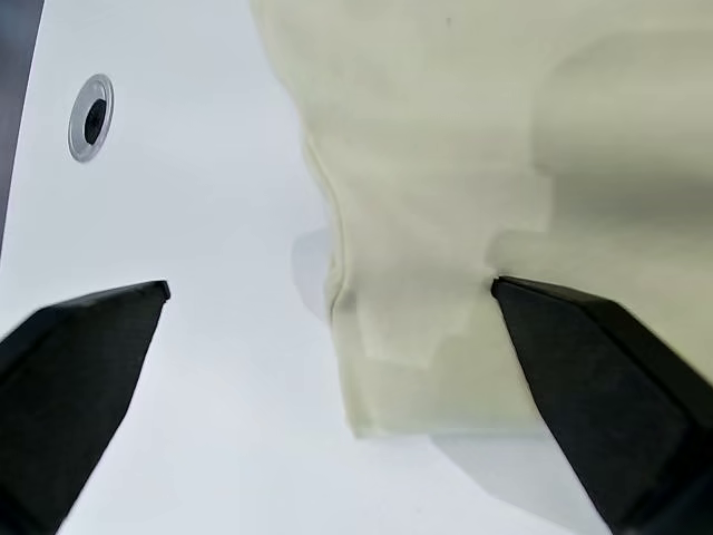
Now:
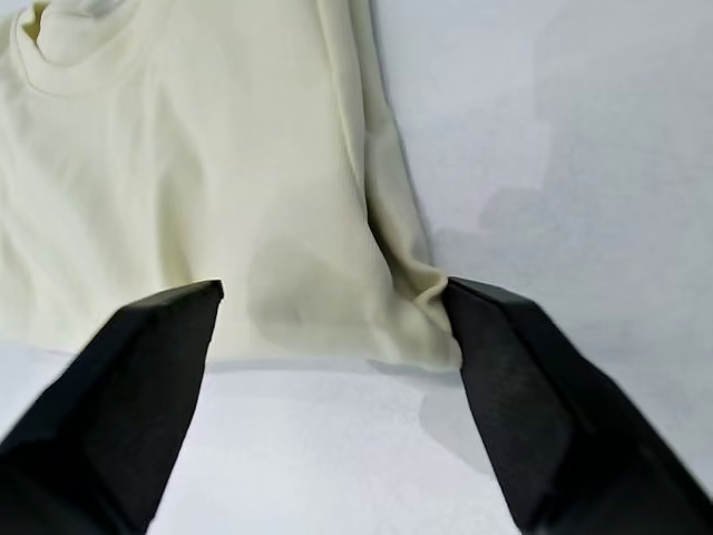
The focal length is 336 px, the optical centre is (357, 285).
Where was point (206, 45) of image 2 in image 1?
out of view
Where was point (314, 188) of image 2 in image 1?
out of view
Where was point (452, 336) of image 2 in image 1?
moved
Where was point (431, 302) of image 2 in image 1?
moved
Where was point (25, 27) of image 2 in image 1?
out of view
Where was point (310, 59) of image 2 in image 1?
out of view
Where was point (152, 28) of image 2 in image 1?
out of view
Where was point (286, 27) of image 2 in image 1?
out of view
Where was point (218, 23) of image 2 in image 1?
out of view
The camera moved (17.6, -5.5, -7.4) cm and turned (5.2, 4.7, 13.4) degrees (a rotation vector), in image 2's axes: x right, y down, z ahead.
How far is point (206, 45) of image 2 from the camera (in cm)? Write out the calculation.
Match in image 1: out of view, so can't triangulate
Depth ≈ 13.1 cm
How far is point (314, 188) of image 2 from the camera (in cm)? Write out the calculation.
Match in image 1: out of view, so can't triangulate
Depth ≈ 10.5 cm
